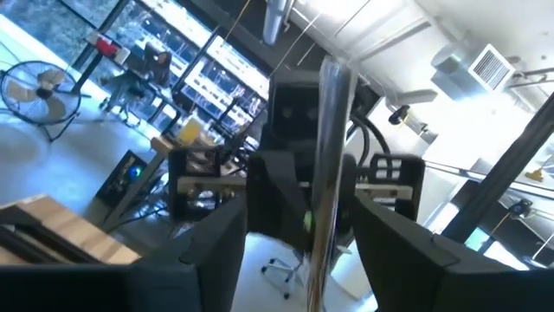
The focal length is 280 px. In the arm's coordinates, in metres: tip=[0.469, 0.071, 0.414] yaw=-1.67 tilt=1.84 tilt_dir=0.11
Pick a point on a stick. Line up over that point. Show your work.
Stick: at (327, 165)
Where the gripper would land: (304, 207)
Error right in the picture: about -0.004 m
Error up in the picture: about -0.008 m, ignoring height (the point only appears above the landing spot because of the viewpoint)
Picture right, in the arm's axes = (cos(yaw), sin(yaw)) = (cos(-1.67), sin(-1.67)) = (-0.099, -0.995)
Picture up, in the arm's axes = (-sin(yaw), cos(yaw)) = (0.995, -0.099)
Move = error right * picture right + error up * picture up = -0.004 * (-0.099, -0.995) + (-0.008) * (0.995, -0.099) = (-0.008, 0.005) m
Goal = tip + move = (0.469, 0.071) + (-0.008, 0.005) = (0.461, 0.076) m
Distance to move = sqrt((-0.008)^2 + 0.005^2) = 0.009 m
Lined up before moving (within 0.02 m)? 0.009 < 0.02, so yes
